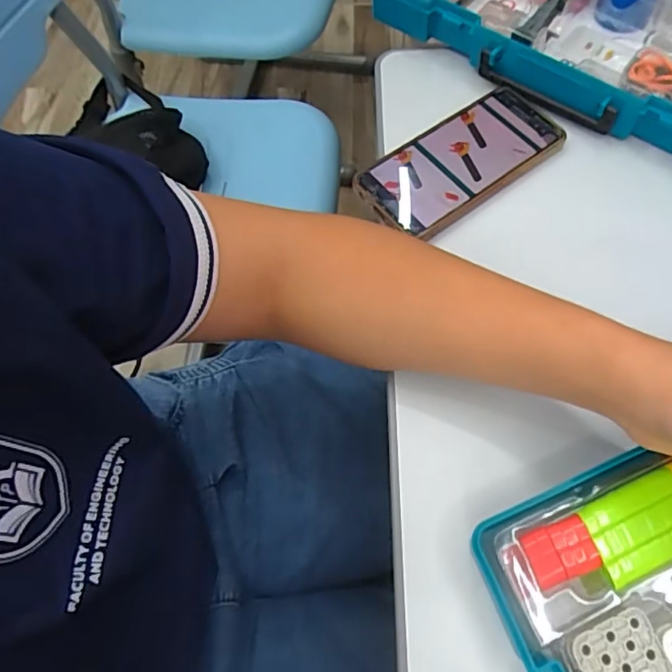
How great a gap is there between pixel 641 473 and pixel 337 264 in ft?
0.635

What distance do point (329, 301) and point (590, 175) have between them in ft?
0.764

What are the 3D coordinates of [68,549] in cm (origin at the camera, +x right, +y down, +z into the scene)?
(-11.5, 9.2, 26.4)

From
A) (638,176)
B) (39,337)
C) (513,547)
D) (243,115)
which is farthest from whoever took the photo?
(243,115)

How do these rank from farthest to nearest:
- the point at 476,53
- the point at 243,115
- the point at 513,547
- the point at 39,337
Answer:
the point at 243,115 > the point at 476,53 > the point at 513,547 > the point at 39,337

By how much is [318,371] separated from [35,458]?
0.281 meters

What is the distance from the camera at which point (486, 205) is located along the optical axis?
1.212 feet

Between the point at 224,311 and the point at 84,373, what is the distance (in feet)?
0.315

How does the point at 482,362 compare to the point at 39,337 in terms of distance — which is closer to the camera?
the point at 39,337

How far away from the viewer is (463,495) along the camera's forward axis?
0.303 m

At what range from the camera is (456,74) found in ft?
1.438

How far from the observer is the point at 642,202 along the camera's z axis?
1.163ft

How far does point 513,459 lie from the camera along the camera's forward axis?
305 millimetres

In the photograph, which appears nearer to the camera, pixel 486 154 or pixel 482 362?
pixel 482 362

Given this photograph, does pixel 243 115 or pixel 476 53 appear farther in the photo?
pixel 243 115

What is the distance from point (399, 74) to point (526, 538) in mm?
396

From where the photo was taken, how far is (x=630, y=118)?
35.1 centimetres

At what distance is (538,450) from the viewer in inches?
11.98

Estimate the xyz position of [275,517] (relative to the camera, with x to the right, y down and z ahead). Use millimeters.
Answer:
(-43, 141, 444)

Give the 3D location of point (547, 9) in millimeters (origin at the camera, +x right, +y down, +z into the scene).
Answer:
(171, -264, 385)

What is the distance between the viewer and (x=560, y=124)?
0.383 m

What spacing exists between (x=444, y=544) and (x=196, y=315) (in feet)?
0.599

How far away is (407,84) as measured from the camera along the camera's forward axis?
46.8cm
